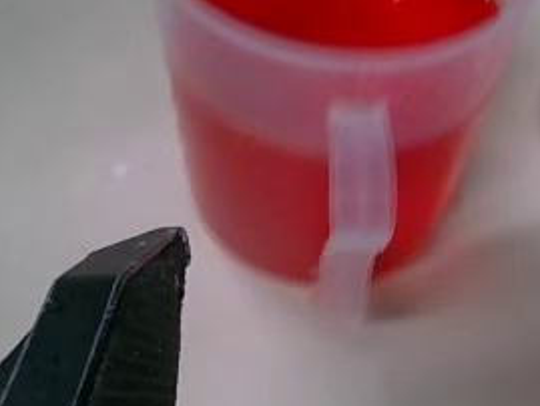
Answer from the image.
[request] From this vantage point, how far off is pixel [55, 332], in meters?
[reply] 0.071
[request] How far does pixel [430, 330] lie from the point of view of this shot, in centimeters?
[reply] 23.0
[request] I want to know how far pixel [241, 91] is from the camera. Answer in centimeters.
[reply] 17.0
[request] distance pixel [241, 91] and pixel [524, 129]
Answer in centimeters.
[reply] 14.4
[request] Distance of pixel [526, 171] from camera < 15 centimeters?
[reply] No
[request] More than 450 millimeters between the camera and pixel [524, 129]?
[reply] No
